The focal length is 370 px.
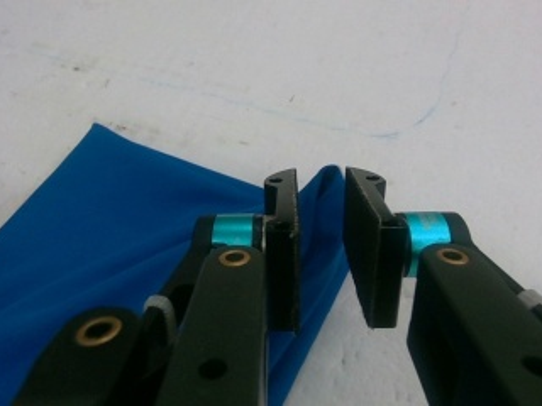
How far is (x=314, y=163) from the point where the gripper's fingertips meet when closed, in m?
0.078

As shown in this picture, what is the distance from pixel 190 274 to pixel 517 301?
0.057 meters

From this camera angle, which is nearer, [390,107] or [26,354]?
[26,354]

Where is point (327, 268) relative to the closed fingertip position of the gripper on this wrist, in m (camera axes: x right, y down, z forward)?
(0.009, 0.019, 0.029)

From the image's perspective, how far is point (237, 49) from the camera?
23.9cm

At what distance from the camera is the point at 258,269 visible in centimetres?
6.7

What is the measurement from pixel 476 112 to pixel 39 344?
23.2cm

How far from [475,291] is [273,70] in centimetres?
19.3

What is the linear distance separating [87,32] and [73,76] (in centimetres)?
4.8

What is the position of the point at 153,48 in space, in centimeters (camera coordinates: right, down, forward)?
(-8.0, -10.6, 25.4)

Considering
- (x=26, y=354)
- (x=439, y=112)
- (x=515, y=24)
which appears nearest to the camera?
(x=26, y=354)

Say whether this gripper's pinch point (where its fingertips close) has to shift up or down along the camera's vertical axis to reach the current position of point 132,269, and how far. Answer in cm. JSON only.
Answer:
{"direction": "down", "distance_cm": 2.4}

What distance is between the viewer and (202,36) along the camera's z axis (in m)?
0.252

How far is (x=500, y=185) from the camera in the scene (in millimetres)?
164

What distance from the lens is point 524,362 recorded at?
47mm

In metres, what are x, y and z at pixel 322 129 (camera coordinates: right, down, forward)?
(0.028, -0.039, 0.195)

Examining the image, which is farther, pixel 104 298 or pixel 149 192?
pixel 149 192

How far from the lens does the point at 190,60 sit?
0.791ft

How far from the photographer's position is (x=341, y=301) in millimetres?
146

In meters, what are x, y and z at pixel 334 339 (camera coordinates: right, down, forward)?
(0.025, 0.053, 0.142)

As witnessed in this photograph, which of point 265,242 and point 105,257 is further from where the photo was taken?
point 105,257

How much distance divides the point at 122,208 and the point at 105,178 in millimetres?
24

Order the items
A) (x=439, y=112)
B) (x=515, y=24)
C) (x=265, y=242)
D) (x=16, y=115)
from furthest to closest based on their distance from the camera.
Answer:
(x=16, y=115) → (x=515, y=24) → (x=439, y=112) → (x=265, y=242)

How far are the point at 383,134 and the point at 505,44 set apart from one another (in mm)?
98

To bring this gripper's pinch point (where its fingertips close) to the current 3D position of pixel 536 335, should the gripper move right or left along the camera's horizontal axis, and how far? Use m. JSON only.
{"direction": "right", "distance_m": 0.024}

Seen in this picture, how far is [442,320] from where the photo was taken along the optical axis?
0.060 metres

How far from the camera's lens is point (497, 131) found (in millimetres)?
178
